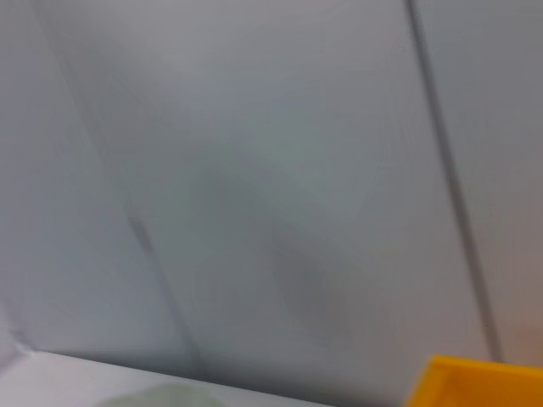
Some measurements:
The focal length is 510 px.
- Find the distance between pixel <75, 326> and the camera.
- I'd estimate 0.810 meters.
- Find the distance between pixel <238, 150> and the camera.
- I'd estimate 0.499 meters.
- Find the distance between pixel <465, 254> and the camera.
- I'd estimate 0.418 meters.
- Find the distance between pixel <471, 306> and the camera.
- I'd estimate 0.435 meters.
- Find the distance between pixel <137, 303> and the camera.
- I'd estimate 0.700 meters.
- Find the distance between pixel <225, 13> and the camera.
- I'd estimate 0.439 meters.
